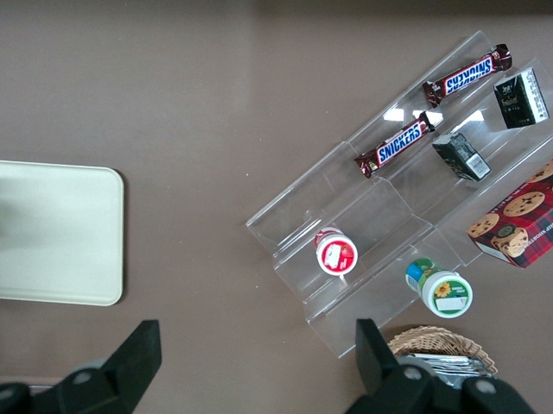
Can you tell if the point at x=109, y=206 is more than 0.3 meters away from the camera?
yes
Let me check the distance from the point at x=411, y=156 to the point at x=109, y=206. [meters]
~0.532 meters
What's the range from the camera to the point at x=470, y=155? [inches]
It's about 19.1 inches away.
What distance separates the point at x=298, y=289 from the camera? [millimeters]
Roughly 595 millimeters.
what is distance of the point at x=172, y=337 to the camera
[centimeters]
64.4 centimeters from the camera.
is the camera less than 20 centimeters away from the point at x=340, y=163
no
